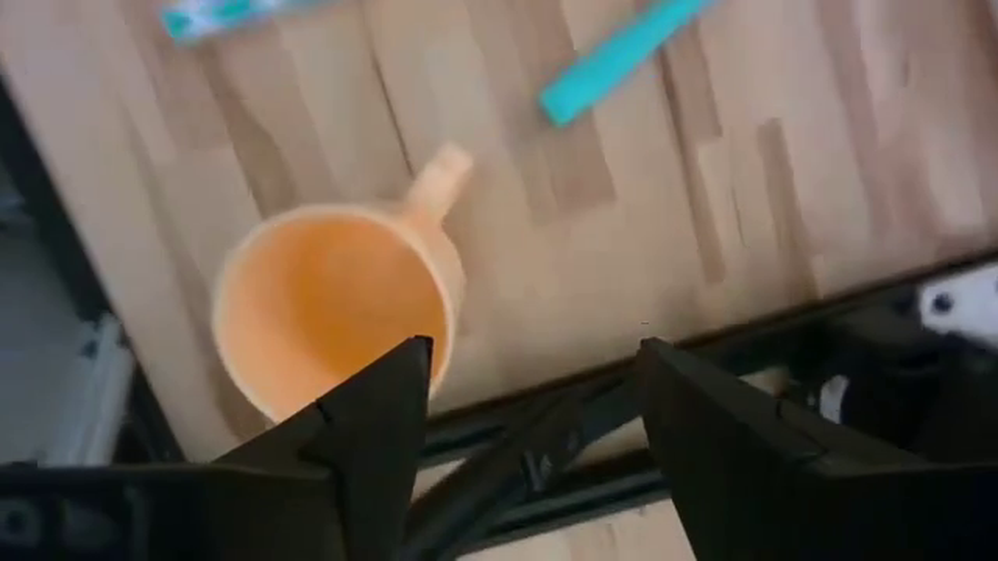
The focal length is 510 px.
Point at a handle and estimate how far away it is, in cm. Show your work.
Location: (442, 179)
Edges: (419, 214), (462, 149)
Span in pixels = √((462 − 419)² + (214 − 149)²) = 78 px
Actual span ≈ 3.9 cm
Distance = focal length × actual span ÷ span in pixels = 510 × 3.9 ÷ 78 = 25.5 cm
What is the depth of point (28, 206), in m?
0.260
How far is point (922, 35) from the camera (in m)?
0.232
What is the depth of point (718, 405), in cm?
7.6
